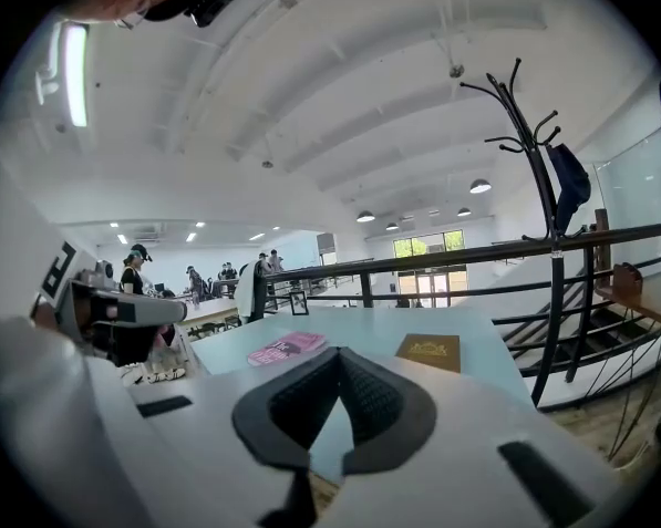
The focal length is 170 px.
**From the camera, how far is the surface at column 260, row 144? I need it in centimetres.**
I'd estimate 291.9 cm.

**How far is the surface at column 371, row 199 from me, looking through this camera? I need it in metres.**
I'd say 6.110 m.

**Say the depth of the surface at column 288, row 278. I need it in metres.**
Close to 1.513 m.

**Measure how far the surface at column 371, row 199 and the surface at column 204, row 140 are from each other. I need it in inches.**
Best guess: 217.5 in.

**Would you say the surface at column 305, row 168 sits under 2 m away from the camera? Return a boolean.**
False

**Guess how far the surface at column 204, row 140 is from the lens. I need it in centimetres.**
I'd say 239.1 cm.

